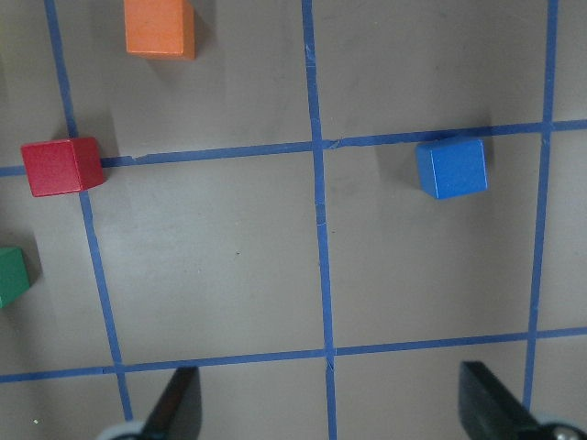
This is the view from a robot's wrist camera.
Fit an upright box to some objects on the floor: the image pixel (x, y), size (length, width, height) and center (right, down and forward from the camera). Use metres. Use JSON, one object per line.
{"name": "red cube", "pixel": [71, 165], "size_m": [0.053, 0.048, 0.050], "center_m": [-0.217, -0.053, 0.412]}
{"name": "blue cube", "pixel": [452, 167], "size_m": [0.054, 0.052, 0.053], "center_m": [0.149, -0.054, 0.416]}

